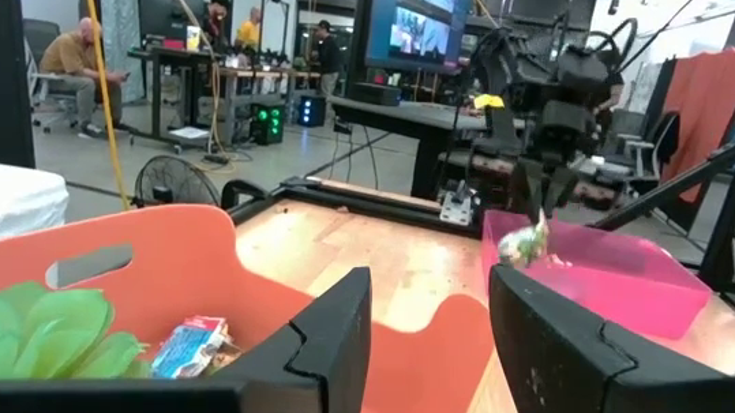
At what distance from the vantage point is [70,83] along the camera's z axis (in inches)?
168.19

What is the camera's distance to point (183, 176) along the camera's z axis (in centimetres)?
196.1

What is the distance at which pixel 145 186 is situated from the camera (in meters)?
2.057

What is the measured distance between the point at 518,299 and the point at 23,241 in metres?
0.315

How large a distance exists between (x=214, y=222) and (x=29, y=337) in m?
0.228

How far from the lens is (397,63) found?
1.365 meters

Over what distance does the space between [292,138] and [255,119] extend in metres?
0.499

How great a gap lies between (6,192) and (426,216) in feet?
4.085

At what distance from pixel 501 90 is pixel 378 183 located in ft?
8.124

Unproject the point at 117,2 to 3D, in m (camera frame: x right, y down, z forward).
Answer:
(-2.826, -2.319, 5.067)

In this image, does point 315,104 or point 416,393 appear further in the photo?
point 315,104

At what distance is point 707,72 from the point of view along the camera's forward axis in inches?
135.49

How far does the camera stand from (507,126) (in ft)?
2.359

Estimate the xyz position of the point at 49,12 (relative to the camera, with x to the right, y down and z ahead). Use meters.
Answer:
(-3.325, -2.029, 4.711)

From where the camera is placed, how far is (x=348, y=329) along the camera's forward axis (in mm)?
74

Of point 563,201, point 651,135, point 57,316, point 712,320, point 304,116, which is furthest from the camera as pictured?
point 304,116

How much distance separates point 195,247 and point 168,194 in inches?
68.58

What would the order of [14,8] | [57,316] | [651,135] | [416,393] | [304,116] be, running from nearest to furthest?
1. [57,316]
2. [416,393]
3. [14,8]
4. [651,135]
5. [304,116]

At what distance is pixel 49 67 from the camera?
425.1 cm

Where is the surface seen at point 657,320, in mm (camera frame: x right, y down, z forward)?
(349, 138, 513)

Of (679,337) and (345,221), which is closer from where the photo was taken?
(679,337)

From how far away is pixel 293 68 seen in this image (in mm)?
5345

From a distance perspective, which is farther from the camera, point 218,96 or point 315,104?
point 315,104
